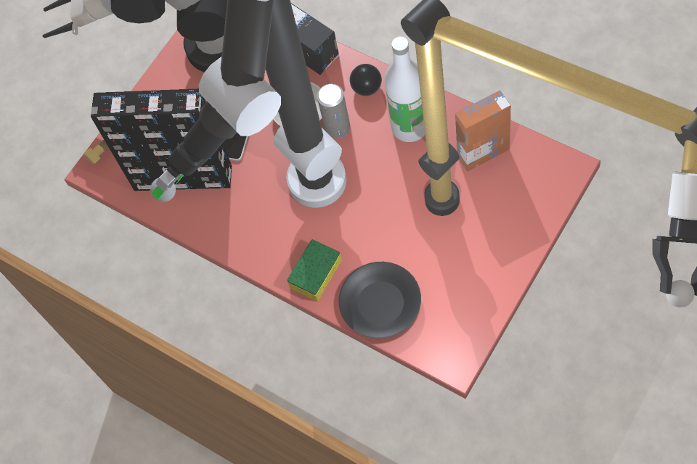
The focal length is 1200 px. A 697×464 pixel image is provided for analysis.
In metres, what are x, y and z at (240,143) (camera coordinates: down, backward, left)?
(-0.182, -2.486, 0.222)

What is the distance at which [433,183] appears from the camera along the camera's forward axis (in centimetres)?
229.0

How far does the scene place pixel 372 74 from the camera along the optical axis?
8.074 feet

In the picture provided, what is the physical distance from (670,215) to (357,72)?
2.725 ft

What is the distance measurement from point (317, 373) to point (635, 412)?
0.820 metres

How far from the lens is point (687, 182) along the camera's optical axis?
183.0 centimetres

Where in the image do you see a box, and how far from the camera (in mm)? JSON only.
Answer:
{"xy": [483, 130], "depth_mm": 2299}

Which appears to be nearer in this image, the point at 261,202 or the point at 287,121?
the point at 287,121

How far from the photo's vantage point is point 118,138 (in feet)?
7.461

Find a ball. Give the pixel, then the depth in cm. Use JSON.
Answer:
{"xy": [680, 293], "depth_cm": 185.3}

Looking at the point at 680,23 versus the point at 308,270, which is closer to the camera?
the point at 308,270

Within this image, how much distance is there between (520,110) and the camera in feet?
11.279

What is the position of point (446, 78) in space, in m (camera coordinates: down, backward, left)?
(-0.447, -3.509, -0.287)

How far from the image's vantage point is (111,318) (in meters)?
2.247

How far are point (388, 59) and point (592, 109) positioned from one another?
0.614m

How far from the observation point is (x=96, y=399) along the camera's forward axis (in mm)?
3204

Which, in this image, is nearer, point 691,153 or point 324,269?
point 691,153

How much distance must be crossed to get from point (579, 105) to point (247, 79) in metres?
1.771

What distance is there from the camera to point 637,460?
2984 millimetres
